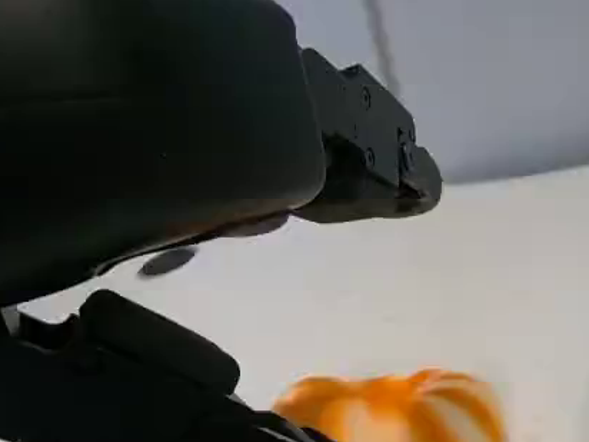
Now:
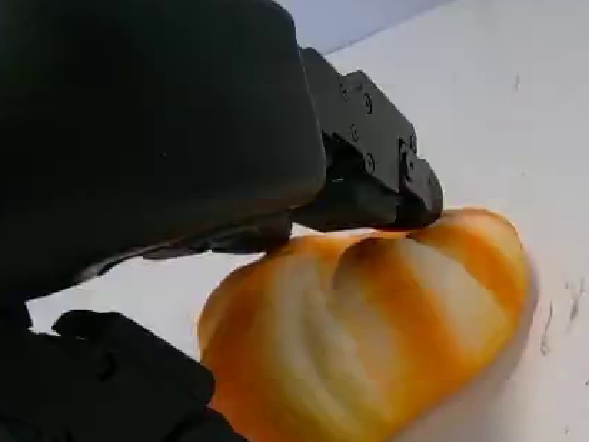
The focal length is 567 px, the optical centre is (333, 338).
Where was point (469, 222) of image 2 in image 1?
[463, 387]
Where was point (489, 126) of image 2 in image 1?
[441, 299]
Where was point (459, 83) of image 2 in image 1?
[409, 257]
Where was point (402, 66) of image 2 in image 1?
[354, 231]
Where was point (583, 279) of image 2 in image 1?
[535, 431]
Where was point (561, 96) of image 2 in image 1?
[494, 284]
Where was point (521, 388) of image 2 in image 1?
out of view
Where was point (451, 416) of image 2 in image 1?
out of view
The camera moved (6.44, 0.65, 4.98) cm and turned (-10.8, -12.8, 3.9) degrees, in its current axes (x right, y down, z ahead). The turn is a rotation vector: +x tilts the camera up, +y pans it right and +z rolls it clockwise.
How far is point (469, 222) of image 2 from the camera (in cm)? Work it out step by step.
Match in image 1: (463, 387)
Lens distortion: small
With the camera's turn undone = (463, 387) rotated by (10.8, 12.8, -3.9) degrees = (607, 265)
Shift in x = 607 - 469 = 138 px
Pixels from centre = 607 - 333 = 274 px
Depth = (focal length × move right - pixels from centre × move ahead) / shift = (567 × 6.44 - 274 × 4.98) / 138 = (3651.48 - 1364.52) / 138 = 2286.96 / 138 = 16.6 cm
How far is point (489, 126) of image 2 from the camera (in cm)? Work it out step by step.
Match in image 1: (441, 299)
Lens distortion: small
With the camera's turn undone = (441, 299) rotated by (10.8, 12.8, -3.9) degrees = (580, 169)
Shift in x = 580 - 489 = 91 px
Pixels from centre = 580 - 333 = 247 px
Depth = (focal length × move right - pixels from centre × move ahead) / shift = (567 × 6.44 - 247 × 4.98) / 91 = (3651.48 - 1230.06) / 91 = 2421.42 / 91 = 26.6 cm
